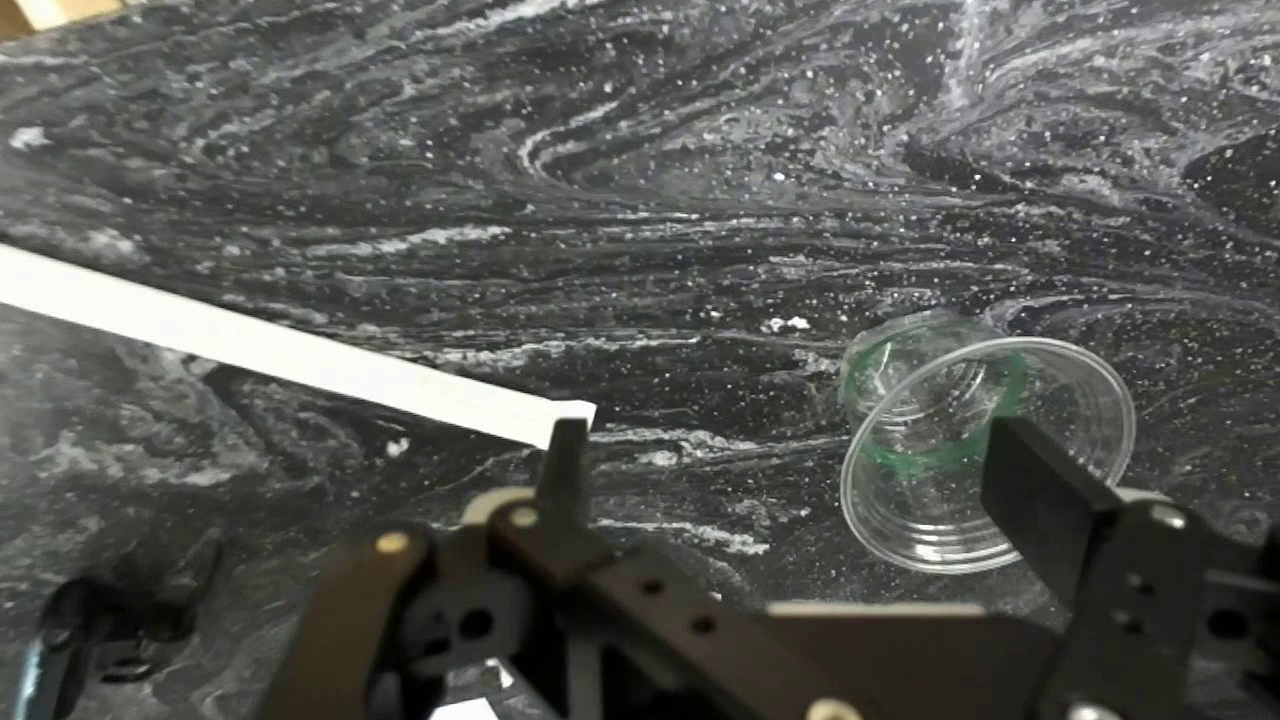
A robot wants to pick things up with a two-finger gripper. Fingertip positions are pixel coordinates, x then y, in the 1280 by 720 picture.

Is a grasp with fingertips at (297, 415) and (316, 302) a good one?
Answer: No

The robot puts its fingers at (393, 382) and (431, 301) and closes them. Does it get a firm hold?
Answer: No

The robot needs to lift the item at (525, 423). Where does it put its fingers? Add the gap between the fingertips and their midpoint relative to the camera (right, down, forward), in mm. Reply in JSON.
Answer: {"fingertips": [[435, 431], [458, 340]], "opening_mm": 47, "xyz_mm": [-79, 10, 292]}

